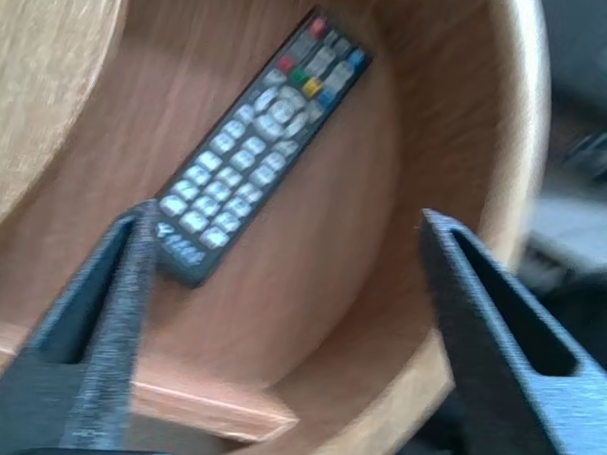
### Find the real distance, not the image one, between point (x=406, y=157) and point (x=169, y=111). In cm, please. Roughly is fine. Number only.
15

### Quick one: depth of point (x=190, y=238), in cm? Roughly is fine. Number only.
27

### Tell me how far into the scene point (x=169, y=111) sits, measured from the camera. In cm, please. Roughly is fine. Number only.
29

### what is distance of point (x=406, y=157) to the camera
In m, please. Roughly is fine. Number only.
0.32

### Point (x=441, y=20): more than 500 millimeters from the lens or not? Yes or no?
no

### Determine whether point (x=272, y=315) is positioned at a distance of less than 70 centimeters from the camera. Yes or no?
yes

